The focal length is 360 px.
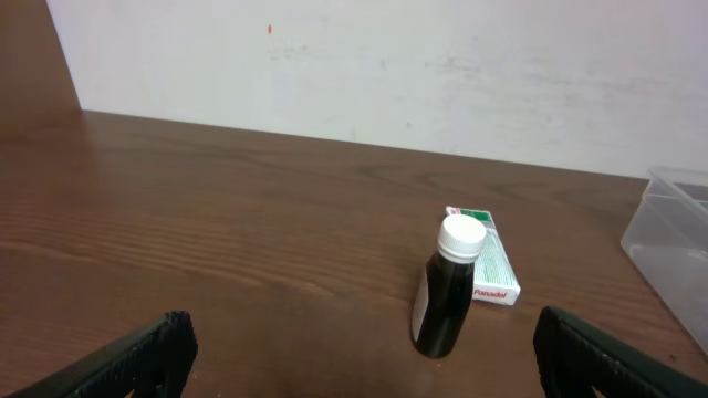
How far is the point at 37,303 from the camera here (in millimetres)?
291

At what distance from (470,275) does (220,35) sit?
1.710 feet

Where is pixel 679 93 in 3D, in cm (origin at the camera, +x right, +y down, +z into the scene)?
(47.5, -15.7, 52.4)

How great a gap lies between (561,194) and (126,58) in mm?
724

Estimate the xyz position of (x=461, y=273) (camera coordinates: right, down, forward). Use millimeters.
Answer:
(70, 49, 240)

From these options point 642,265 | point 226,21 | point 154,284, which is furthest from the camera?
point 226,21

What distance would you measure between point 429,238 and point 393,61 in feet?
0.942

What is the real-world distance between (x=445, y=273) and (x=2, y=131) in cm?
67.7

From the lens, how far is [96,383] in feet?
0.202

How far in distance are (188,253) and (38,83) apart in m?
0.471

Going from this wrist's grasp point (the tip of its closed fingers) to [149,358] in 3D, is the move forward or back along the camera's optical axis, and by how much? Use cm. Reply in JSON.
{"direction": "back", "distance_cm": 1.9}

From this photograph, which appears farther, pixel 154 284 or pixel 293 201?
pixel 293 201

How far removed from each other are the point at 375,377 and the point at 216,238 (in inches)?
8.64

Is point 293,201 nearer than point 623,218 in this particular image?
Yes

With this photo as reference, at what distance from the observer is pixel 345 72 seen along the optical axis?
56.1 cm

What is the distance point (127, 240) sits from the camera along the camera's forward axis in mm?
365

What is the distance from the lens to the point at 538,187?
0.543 m

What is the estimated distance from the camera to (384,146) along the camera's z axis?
2.040 feet

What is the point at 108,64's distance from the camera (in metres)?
0.598

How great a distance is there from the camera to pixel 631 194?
55.3cm

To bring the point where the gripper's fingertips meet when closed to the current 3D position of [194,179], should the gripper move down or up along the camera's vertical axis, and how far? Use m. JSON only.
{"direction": "up", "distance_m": 0.061}

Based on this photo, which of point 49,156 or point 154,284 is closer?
point 154,284

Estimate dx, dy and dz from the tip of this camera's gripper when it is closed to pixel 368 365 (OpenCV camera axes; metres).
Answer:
(0.010, 0.091, 0.174)

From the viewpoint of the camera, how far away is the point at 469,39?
0.516 meters

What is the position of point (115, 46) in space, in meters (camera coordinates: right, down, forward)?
(-0.394, -0.250, 0.580)

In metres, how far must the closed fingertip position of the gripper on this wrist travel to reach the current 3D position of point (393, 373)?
0.197

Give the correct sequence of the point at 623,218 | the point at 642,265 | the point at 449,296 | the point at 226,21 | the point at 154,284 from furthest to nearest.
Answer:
the point at 226,21
the point at 623,218
the point at 642,265
the point at 154,284
the point at 449,296
